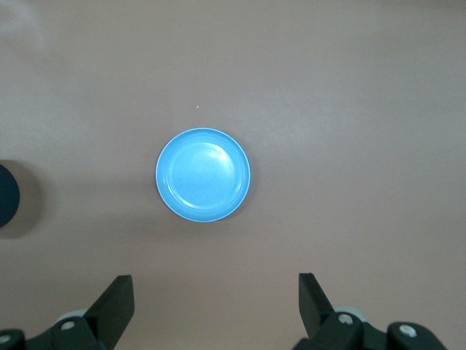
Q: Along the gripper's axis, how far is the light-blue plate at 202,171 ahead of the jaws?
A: approximately 17.4 in
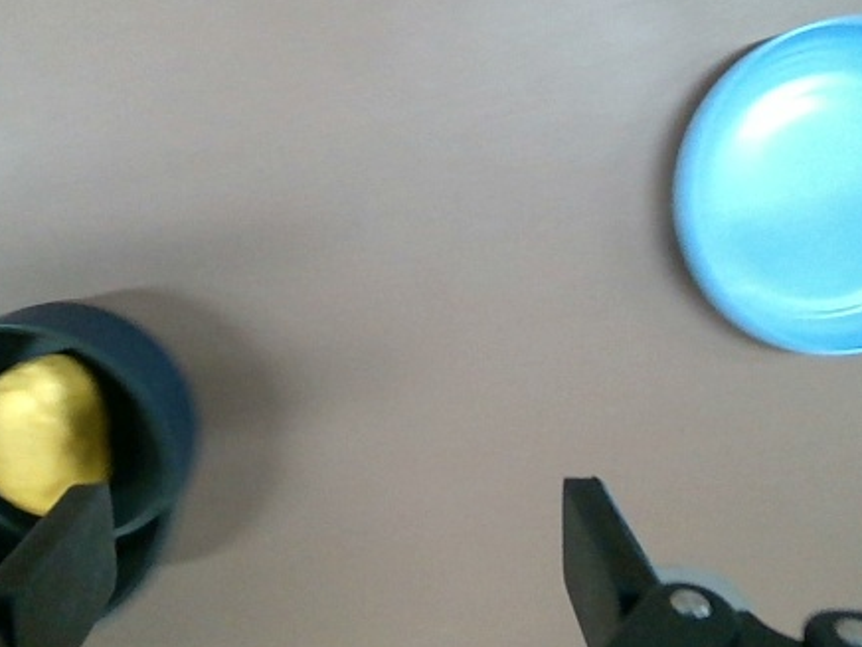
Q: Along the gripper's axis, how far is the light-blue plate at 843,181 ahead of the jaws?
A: approximately 11.7 in
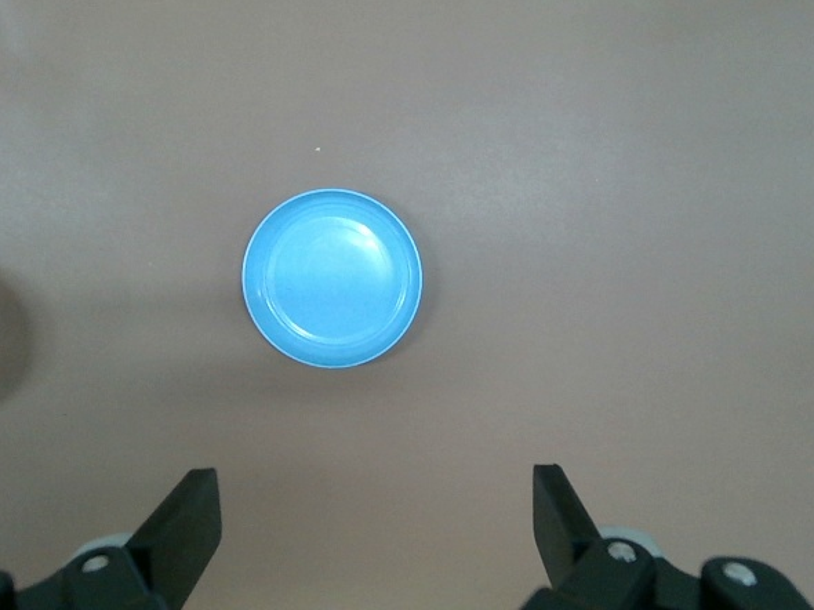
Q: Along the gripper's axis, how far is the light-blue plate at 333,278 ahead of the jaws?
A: approximately 17.3 in
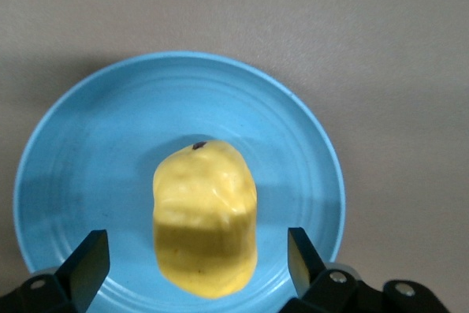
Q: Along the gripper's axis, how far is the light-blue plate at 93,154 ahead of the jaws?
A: approximately 1.1 in
